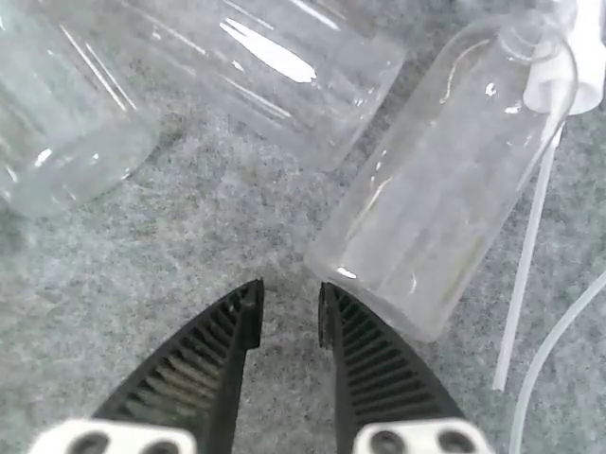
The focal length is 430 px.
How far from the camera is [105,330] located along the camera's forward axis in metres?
0.130

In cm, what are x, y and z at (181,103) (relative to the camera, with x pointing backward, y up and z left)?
(-13.7, 4.0, 4.2)

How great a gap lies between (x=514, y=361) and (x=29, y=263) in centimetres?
15.8

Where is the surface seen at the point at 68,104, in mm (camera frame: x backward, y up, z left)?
(-133, 38, 75)

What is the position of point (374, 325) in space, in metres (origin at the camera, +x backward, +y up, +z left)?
(-0.113, -0.026, -0.017)

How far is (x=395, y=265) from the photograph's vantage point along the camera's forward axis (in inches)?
5.62

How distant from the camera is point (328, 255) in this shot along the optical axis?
0.140m

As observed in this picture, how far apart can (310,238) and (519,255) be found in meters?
0.073

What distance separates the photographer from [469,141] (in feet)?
0.487

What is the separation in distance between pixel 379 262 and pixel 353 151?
0.125ft

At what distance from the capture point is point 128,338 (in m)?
0.131

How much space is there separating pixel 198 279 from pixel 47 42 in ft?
0.288

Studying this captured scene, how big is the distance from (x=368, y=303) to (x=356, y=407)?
5.5 centimetres

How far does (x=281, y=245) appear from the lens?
13.8 cm

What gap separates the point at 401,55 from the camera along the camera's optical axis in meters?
0.147

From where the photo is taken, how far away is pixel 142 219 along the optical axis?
13.3 centimetres

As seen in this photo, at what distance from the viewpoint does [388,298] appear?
141 mm

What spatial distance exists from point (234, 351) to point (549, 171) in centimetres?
12.5
